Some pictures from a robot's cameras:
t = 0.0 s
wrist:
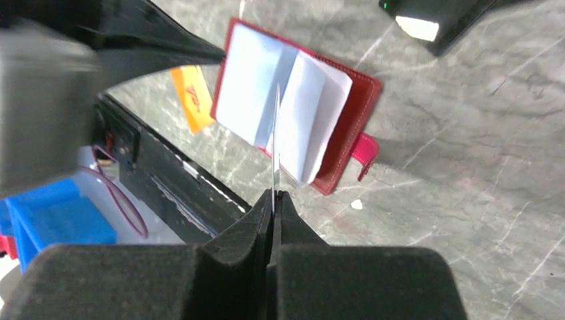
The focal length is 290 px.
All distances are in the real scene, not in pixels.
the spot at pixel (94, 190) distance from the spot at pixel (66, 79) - 60 centimetres
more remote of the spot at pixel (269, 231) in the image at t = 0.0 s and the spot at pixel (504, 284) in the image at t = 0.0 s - the spot at pixel (504, 284) in the image at t = 0.0 s
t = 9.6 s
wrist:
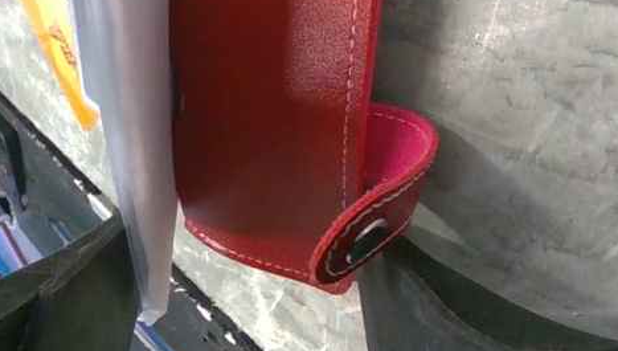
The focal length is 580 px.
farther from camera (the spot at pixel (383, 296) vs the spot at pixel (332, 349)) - the spot at pixel (332, 349)
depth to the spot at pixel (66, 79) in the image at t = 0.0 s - 7 centimetres
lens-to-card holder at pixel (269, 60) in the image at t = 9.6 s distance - 12 centimetres
